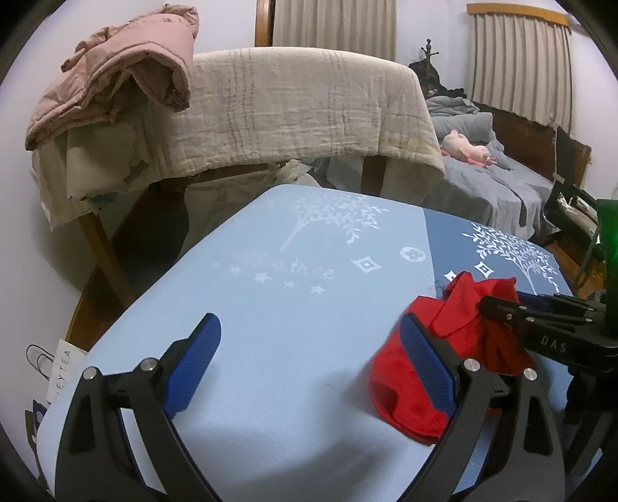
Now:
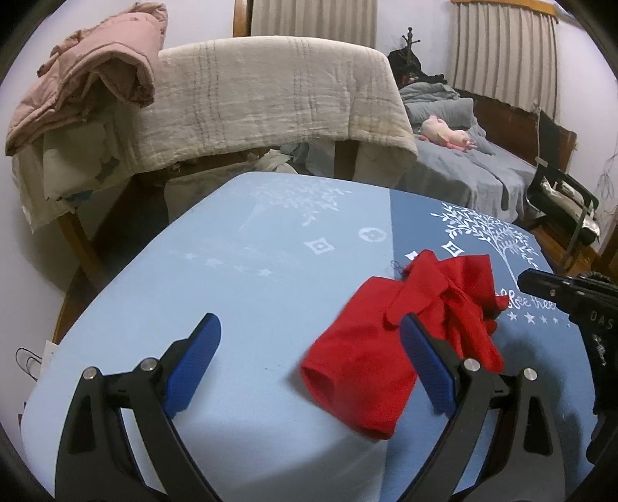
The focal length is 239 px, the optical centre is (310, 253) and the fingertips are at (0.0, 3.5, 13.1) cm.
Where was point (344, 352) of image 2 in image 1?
[402, 367]
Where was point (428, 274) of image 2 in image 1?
[467, 294]
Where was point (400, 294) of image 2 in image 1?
[441, 312]
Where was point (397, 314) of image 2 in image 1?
[439, 331]
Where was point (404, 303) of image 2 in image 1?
[446, 321]
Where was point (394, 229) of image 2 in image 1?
[432, 249]
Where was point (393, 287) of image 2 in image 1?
[437, 306]
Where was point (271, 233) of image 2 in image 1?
[317, 250]
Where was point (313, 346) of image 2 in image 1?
[376, 362]
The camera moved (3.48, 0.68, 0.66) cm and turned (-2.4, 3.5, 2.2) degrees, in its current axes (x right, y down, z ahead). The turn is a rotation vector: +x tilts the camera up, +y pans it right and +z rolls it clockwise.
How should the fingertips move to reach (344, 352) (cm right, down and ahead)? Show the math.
Same point in image 1: (402, 367)
Lens distortion: too large to triangulate
Depth ~ 13.6 cm
Right of the camera ~ 2.0 cm
Down from the camera ~ 6.1 cm
Offset = (right, down, depth) - fingertips = (2.0, 6.1, 13.6) - (0.0, 3.5, 13.1) = (2.0, 2.6, 0.5) cm
Between the fingers? no
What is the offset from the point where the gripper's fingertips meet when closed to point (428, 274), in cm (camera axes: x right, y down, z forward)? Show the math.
Same point in image 1: (467, 294)
Lens distortion: too large to triangulate
Depth ~ 17.8 cm
Right of the camera ~ 9.7 cm
Down from the camera ~ 1.7 cm
Offset = (right, down, depth) - fingertips = (9.7, 1.7, 17.8) - (0.0, 3.5, 13.1) = (9.7, -1.8, 4.7) cm
Between the fingers? no
